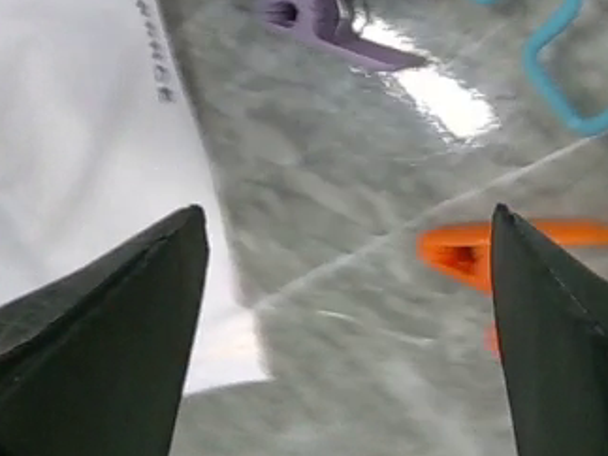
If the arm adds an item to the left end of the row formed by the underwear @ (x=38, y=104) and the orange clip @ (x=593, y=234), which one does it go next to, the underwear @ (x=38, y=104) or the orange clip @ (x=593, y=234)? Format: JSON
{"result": "the underwear"}

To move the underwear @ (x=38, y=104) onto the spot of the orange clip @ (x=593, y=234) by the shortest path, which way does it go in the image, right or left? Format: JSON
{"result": "right"}

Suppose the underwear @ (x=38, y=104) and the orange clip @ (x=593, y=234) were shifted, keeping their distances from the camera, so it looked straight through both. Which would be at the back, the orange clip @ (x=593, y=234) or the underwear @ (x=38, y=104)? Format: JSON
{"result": "the underwear"}

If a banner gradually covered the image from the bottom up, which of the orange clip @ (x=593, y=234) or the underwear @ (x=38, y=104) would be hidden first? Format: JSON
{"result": "the orange clip"}

